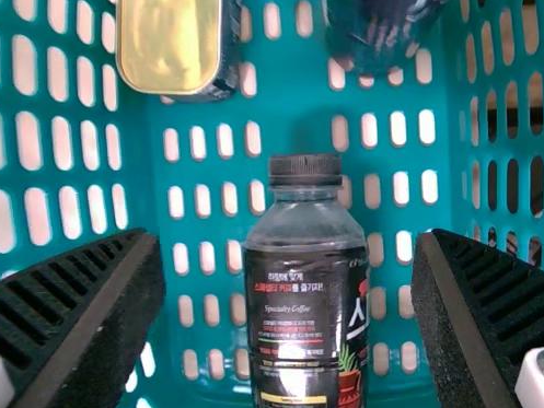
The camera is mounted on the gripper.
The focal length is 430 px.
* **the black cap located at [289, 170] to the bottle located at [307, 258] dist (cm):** 4.6
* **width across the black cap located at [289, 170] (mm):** 15
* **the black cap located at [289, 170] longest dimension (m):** 0.037
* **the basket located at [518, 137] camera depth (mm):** 188
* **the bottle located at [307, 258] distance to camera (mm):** 205
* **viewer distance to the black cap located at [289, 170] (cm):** 21.7
